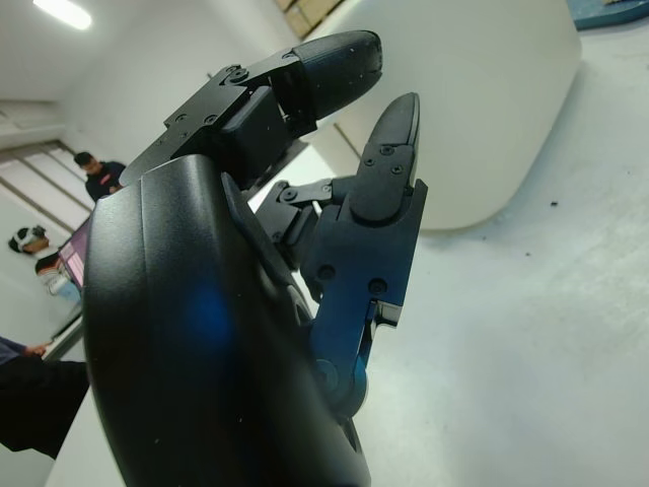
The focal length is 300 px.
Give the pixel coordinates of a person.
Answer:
(96, 171)

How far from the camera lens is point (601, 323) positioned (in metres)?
0.118

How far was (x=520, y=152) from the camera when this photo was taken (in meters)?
0.177

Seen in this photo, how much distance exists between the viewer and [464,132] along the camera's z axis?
0.530 feet

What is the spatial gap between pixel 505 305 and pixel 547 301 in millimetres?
17

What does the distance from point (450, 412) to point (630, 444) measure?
0.200ft

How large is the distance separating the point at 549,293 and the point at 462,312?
0.129 ft

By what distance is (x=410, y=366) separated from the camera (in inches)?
6.32

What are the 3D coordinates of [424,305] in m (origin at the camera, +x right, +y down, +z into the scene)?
(0.064, 0.042, 0.178)

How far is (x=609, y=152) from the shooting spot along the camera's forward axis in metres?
0.159

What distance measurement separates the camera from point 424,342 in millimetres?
164

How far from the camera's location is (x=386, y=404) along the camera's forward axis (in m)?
0.156

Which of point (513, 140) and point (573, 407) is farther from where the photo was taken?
point (513, 140)

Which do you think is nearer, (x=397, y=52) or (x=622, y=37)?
(x=397, y=52)

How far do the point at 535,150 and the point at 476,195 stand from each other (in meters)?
0.048

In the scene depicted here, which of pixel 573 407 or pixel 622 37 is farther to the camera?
pixel 622 37

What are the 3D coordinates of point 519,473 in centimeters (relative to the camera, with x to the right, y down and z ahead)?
(7.4, 8.6, 10.7)

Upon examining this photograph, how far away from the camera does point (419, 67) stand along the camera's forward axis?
0.144 metres
